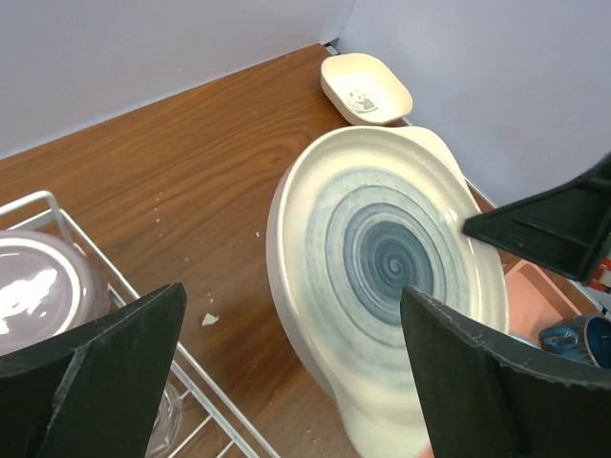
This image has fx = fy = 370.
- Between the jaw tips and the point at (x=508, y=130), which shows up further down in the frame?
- The jaw tips.
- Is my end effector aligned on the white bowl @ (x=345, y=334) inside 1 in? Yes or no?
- No.
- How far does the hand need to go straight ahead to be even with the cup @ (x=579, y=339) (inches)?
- Approx. 4.3 in.
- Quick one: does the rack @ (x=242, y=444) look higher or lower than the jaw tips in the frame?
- Lower.
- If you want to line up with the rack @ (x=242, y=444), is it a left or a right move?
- Left.
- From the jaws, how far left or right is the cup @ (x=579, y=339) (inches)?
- Right 12.7 in.
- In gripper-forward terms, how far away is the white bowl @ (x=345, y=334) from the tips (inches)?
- Approx. 0.5 in.
